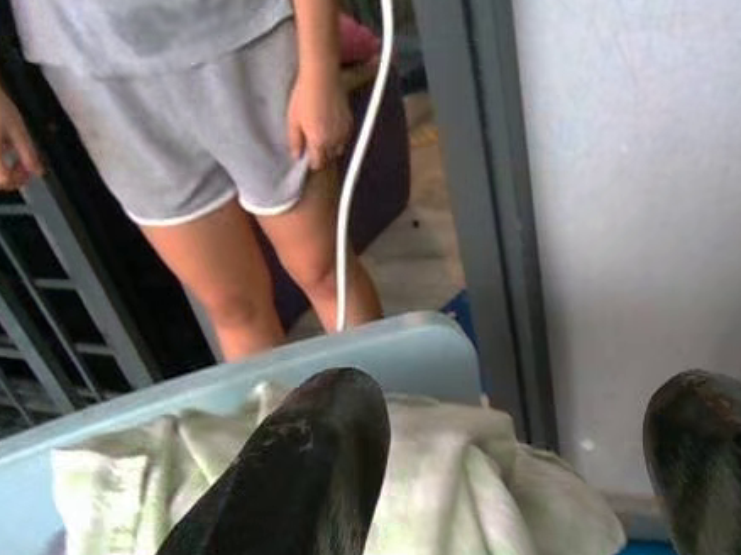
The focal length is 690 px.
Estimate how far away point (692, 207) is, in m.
0.743
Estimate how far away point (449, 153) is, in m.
0.734
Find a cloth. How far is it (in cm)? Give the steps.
Pixel: (114, 14)
Edge pixels: (16, 15), (290, 15)
Size in pixels = 290 - 16 = 274 px
True size ~ 30.9 cm
Depth = focal length * true size / size in pixels = 690 * 30.9 / 274 = 77.8 cm
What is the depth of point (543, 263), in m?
0.846
